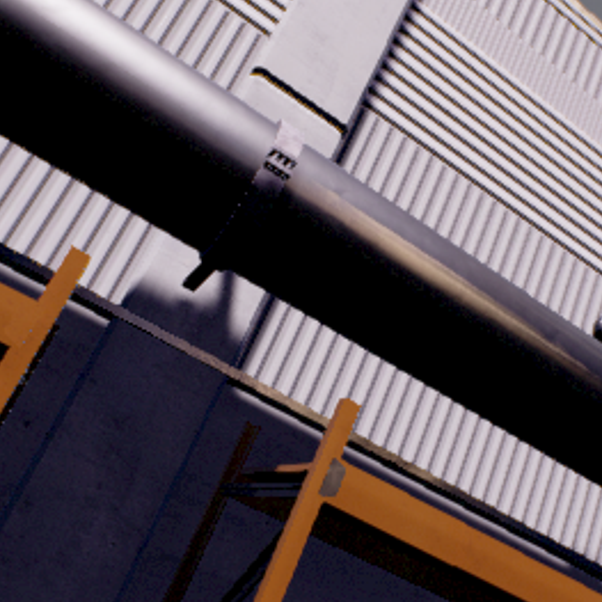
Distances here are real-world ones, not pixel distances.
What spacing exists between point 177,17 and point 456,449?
4604 mm

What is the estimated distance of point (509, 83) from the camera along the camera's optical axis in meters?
8.00

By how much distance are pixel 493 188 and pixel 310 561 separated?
13.7 ft

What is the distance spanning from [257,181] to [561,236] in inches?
172

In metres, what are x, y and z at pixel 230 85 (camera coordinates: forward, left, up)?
(6.68, 0.60, 1.87)

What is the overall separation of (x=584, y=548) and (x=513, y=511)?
0.95 m

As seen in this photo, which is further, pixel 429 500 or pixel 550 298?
pixel 550 298

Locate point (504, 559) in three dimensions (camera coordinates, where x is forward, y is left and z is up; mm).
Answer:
(4445, -1296, -1644)

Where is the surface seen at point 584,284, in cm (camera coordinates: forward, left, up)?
(780, -311, 15)

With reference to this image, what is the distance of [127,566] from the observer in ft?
17.2

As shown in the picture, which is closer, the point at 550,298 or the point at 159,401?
the point at 159,401

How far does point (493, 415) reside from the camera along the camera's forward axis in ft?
18.4

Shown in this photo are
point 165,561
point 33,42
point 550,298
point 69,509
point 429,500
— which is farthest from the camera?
point 550,298

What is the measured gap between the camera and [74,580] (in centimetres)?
508

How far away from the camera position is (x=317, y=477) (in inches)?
162

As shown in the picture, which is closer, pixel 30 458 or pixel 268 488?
pixel 268 488

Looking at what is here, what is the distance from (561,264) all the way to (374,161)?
2386mm

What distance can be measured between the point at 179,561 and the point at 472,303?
2.96 meters

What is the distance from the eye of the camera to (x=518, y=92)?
8.02m

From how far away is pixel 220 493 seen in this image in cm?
576

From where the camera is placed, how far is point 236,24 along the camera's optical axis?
22.5ft

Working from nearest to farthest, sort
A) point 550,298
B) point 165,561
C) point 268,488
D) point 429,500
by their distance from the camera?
1. point 268,488
2. point 165,561
3. point 429,500
4. point 550,298

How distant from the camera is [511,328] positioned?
17.3ft
